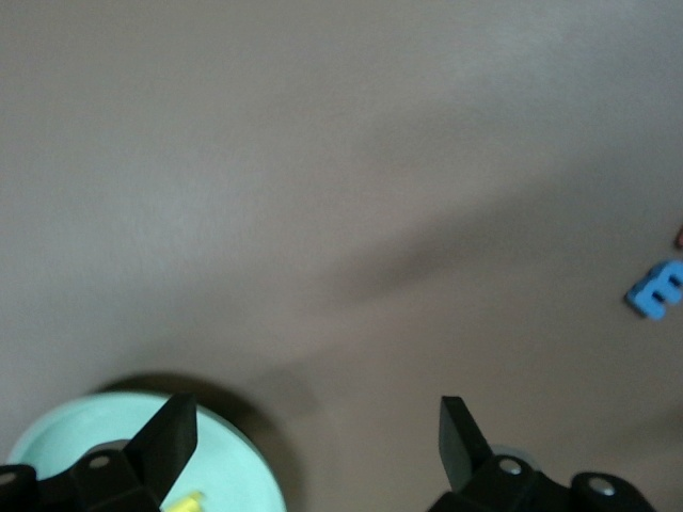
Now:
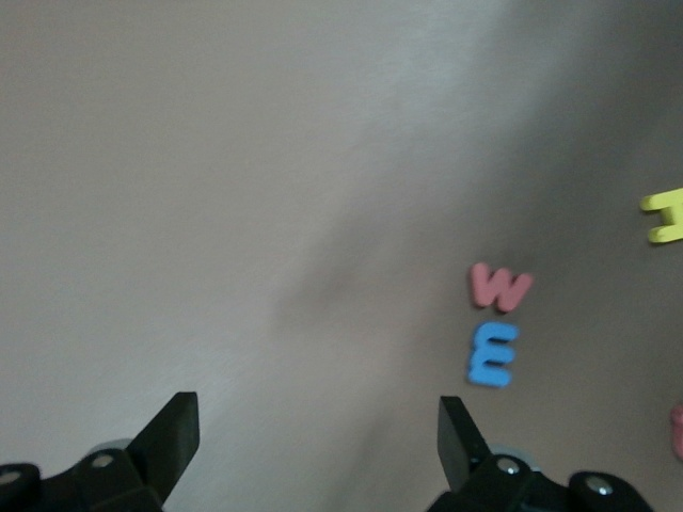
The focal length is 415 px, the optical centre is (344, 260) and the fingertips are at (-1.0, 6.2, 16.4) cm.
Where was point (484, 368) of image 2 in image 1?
[651, 296]
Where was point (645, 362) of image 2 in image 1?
out of view
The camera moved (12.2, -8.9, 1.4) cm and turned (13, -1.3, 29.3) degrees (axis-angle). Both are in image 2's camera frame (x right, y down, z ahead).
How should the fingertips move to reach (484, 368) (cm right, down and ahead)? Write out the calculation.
In image 1: (651, 296)
Lens distortion: small
Corrected for the turn = (651, 296) rotated by (-13, 1.3, -29.3) degrees = (668, 227)
Shift in x = 668 - 484 = 184 px
Pixels from centre = 668 - 344 = 324 px
Depth = (focal length · move right - pixels from centre · move ahead) / shift = (415 · 12.2 - 324 · 1.4) / 184 = (5063 - 453.6) / 184 = 4609.4 / 184 = 25.1 cm
Right of the camera = (x - centre x) · depth / focal length = (484 - 344) · 25.1 / 415 = 8.5 cm
Down from the camera = (y - centre y) · depth / focal length = (368 - 260) · 25.1 / 415 = 6.5 cm
Offset = (right, down, depth) - fingertips = (8.5, 6.5, 25.1) - (-1.0, 6.2, 16.4) = (9.5, 0.3, 8.7) cm
Between the fingers? no
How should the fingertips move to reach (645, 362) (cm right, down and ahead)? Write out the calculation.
In image 1: out of view, so can't triangulate
Estimated depth ≈ 25.2 cm
Right of the camera ≈ 18.5 cm
Down from the camera ≈ 6.2 cm
Offset = (right, down, depth) - fingertips = (18.5, 6.2, 25.2) - (-1.0, 6.2, 16.4) = (19.5, 0.0, 8.8) cm
Between the fingers? no
